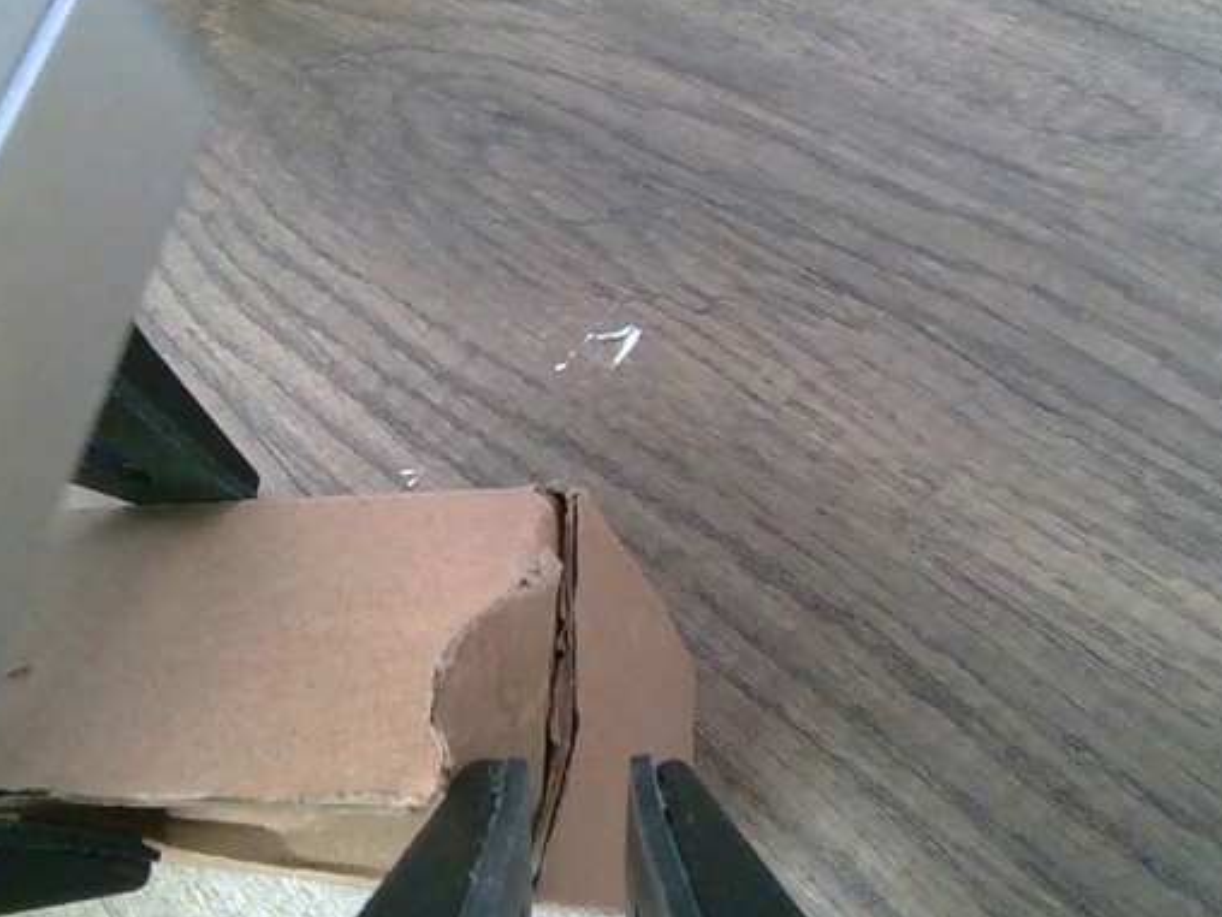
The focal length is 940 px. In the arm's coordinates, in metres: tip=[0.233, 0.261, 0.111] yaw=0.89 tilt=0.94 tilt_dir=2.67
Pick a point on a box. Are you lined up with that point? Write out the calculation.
Box: pixel (253, 682)
Where the gripper would land if lowered straight down: (615, 834)
Offset right in the image ≈ -0.034 m
Offset up in the image ≈ 0.014 m
Image right, in the arm's axes = (cos(yaw), sin(yaw)) = (cos(0.89), sin(0.89)) = (0.629, 0.777)
Image up, in the arm's axes = (-sin(yaw), cos(yaw)) = (-0.777, 0.629)
Move = offset right · image right + offset up · image up = -0.034 · (0.629, 0.777) + 0.014 · (-0.777, 0.629) = (-0.032, -0.018) m
New position = tip + move = (0.233, 0.261) + (-0.032, -0.018) = (0.201, 0.243) m
Distance to move = √((-0.032)² + (-0.018)²) = 0.037 m
Lined up (within 0.02 m)? 0.037 ≥ 0.02, so no
